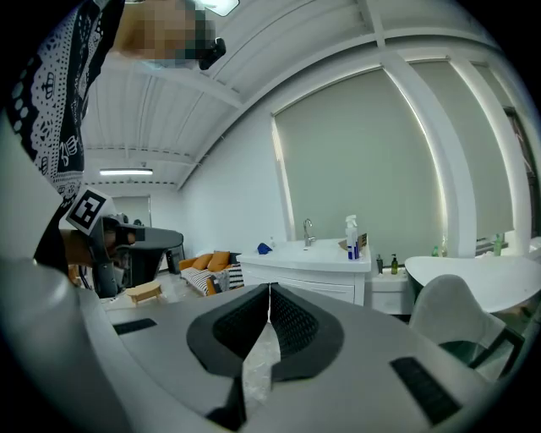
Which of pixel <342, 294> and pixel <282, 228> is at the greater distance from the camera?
Pixel <282, 228>
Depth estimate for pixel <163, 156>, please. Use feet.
About 7.1 feet
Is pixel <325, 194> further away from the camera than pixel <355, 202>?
Yes
